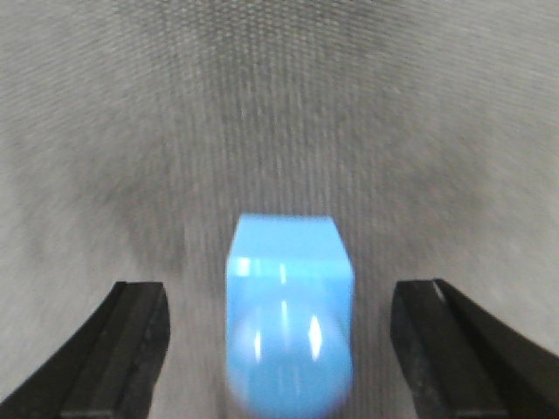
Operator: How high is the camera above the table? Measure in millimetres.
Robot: 128 millimeters
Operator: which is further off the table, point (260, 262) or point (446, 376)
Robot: point (446, 376)
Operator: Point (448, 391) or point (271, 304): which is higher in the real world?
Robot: point (448, 391)
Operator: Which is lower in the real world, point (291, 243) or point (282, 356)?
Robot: point (291, 243)
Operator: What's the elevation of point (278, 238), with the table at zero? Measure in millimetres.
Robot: 20 millimeters
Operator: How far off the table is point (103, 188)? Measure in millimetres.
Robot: 0 millimeters
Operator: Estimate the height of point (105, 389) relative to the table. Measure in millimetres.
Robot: 64 millimeters
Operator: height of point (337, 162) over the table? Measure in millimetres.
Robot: 0 millimeters
